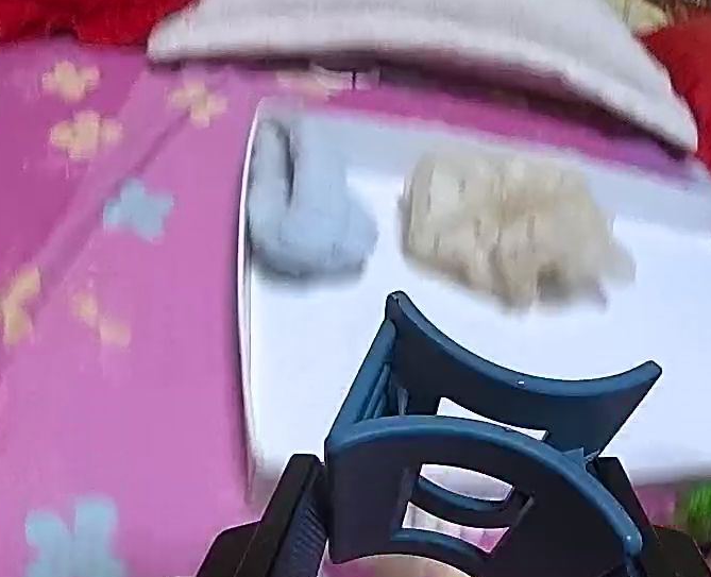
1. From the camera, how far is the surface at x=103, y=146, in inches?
In camera coordinates, the surface at x=103, y=146 has a depth of 12.8 inches.
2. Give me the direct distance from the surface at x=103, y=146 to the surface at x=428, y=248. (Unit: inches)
The straight-line distance between the surface at x=103, y=146 and the surface at x=428, y=248 is 7.1 inches.
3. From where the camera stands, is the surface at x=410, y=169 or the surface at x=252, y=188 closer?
For the surface at x=410, y=169 versus the surface at x=252, y=188, closer to the camera is the surface at x=252, y=188.
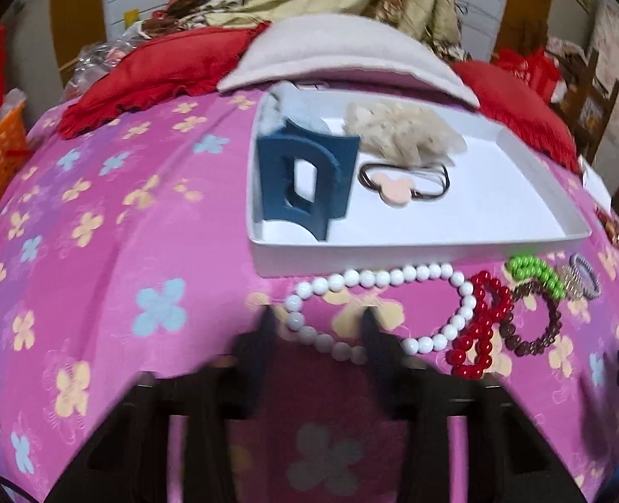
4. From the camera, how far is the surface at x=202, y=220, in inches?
In camera coordinates, the surface at x=202, y=220 has a depth of 6.5 inches.
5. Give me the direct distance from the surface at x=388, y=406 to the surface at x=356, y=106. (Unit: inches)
The straight-line distance between the surface at x=388, y=406 and the surface at x=356, y=106 is 9.5 inches.
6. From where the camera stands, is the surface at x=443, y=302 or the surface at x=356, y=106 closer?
For the surface at x=443, y=302 versus the surface at x=356, y=106, closer to the camera is the surface at x=443, y=302.
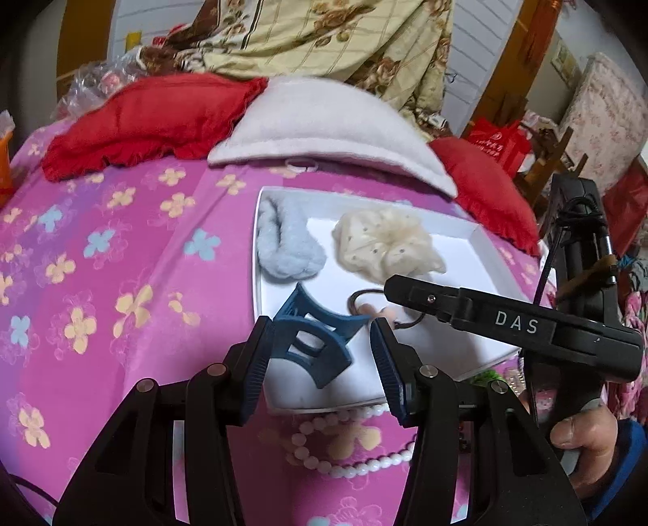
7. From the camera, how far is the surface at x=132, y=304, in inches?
In camera coordinates, the surface at x=132, y=304 has a depth of 6.1 inches.
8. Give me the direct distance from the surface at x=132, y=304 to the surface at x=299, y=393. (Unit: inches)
The straight-line distance between the surface at x=132, y=304 and the surface at x=299, y=393 is 5.8 inches.
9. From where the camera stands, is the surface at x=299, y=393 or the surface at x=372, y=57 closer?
For the surface at x=299, y=393 versus the surface at x=372, y=57, closer to the camera is the surface at x=299, y=393.
